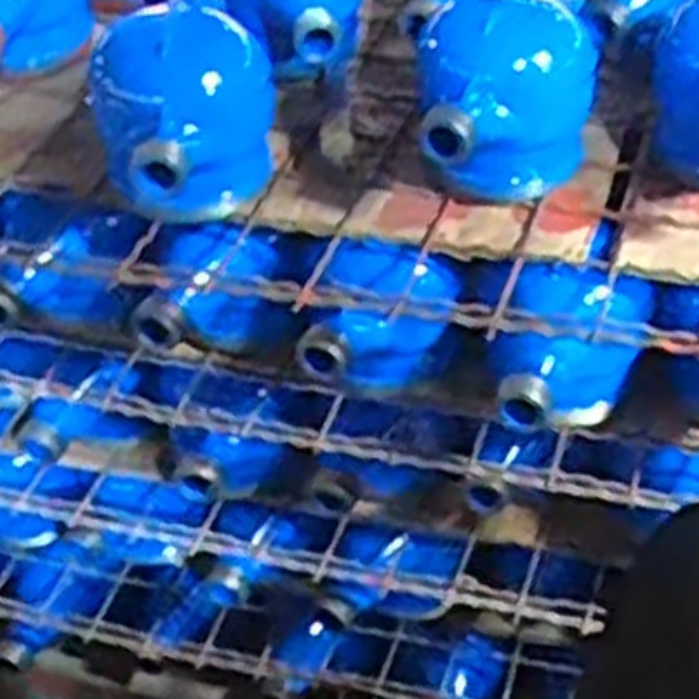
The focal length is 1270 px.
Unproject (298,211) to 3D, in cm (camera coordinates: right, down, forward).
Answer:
(-2.4, -6.7, 61.8)

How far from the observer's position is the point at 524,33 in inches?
22.81

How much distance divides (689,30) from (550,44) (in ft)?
0.22

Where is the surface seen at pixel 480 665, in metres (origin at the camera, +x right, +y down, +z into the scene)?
(0.079, 0.190, 0.767)

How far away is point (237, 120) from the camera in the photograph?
59.8 cm

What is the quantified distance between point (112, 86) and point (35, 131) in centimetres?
11.4

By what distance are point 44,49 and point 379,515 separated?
1.029ft

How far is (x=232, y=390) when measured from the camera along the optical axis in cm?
67.9

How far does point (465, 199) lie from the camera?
617 millimetres

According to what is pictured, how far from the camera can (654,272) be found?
56.4cm

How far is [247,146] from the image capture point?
61.0cm

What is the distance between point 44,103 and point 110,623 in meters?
0.32

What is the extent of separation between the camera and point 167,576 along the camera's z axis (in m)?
0.81

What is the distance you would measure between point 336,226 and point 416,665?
30.9 cm

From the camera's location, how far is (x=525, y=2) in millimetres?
582

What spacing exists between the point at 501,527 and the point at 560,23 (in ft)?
0.92

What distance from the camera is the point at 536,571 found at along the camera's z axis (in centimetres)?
69.5

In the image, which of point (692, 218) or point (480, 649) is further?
point (480, 649)

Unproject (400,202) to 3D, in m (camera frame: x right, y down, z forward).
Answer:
(0.025, -0.072, 0.620)

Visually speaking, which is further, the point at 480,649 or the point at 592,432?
the point at 480,649
